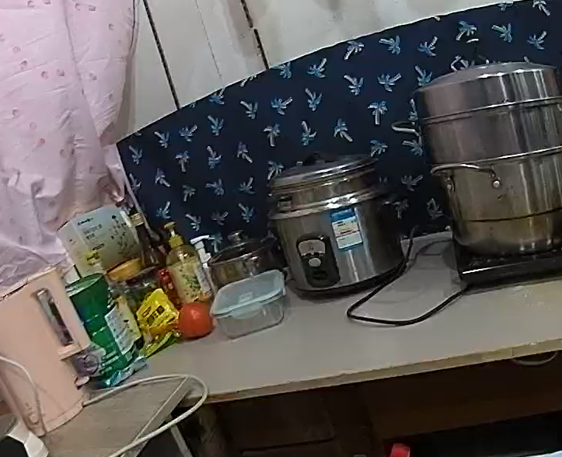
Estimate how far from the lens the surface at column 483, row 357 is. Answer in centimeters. around 57.9 cm
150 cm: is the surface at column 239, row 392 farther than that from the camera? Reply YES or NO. NO
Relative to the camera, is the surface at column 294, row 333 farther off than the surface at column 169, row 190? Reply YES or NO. NO
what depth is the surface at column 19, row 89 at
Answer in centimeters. around 103.1 cm
